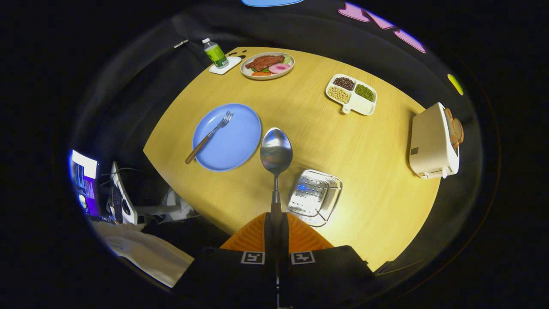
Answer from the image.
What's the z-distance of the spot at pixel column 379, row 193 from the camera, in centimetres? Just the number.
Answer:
26.7
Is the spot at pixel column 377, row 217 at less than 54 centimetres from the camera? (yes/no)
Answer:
Yes
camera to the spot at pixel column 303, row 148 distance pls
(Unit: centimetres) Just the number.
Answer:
32.6
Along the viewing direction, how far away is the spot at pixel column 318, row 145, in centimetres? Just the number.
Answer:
32.3
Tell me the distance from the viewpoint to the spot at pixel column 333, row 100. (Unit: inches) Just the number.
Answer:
13.7
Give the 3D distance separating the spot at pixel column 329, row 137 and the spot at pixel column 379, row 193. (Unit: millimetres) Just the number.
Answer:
205
